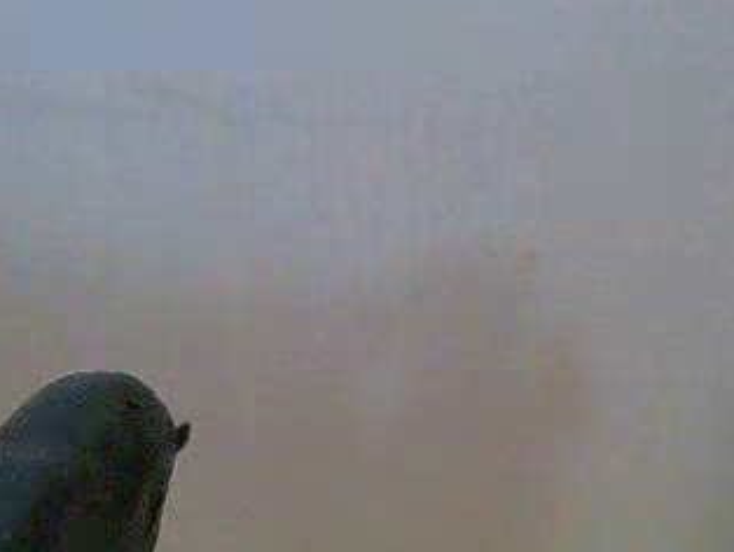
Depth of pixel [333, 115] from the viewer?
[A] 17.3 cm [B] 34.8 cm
[B] 34.8 cm
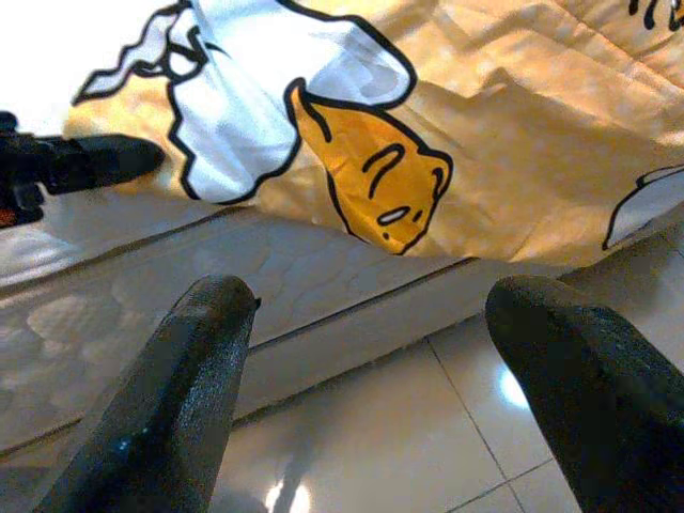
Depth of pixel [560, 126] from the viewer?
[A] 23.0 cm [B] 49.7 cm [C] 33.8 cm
[C] 33.8 cm
